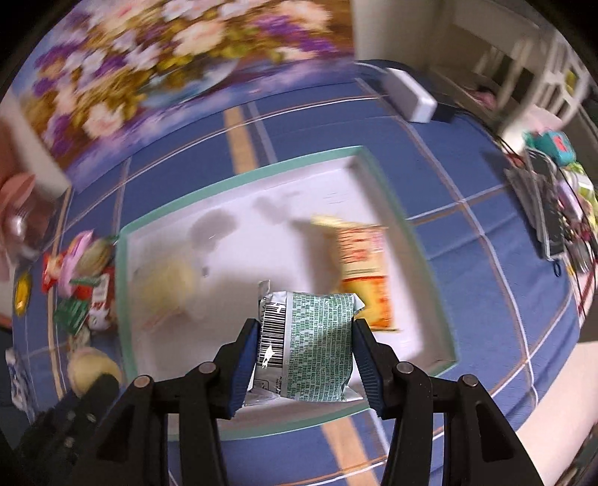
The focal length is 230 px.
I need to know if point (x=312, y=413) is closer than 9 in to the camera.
Yes.
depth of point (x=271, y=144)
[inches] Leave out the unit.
10.3
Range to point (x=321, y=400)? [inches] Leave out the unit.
4.1
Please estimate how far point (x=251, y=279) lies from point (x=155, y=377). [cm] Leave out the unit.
15.0
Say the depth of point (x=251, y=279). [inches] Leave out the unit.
8.1
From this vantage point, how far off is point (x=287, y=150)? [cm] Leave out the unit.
25.5
